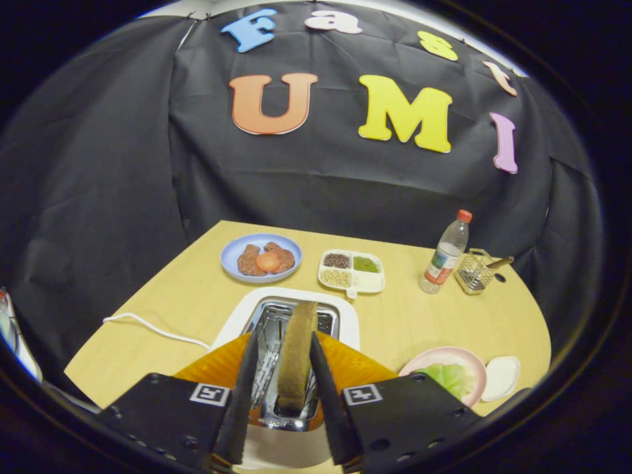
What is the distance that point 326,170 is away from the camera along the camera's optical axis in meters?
0.712

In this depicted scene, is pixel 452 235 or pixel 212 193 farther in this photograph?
pixel 212 193

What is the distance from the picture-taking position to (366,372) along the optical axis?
8.4 centimetres

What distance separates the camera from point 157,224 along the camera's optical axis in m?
0.664

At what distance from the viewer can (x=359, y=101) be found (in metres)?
0.590

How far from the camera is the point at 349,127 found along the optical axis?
25.21 inches

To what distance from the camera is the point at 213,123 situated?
62.8cm

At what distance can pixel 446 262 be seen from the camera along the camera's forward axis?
41.0 centimetres

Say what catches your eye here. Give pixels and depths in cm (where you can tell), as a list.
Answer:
- blue plate [233,266]: 46.5 cm
- wire holder [473,271]
- small white tray [501,376]
- pink plate [437,355]: 26.0 cm
- water bottle [446,253]
- white toaster [348,316]: 18.4 cm

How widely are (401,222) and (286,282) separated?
53.0 centimetres

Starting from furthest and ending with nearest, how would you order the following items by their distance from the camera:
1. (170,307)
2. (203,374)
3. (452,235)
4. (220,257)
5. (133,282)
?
(133,282), (220,257), (452,235), (170,307), (203,374)

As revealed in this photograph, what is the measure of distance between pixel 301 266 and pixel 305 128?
1.765 ft

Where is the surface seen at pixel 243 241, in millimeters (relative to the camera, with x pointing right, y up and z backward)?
(-197, -15, -553)

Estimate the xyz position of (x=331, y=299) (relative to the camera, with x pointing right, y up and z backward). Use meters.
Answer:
(0.017, -0.071, -0.205)

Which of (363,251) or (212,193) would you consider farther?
(212,193)

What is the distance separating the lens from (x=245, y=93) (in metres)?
0.586

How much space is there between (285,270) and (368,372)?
1.306 ft

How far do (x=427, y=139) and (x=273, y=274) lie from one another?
743mm
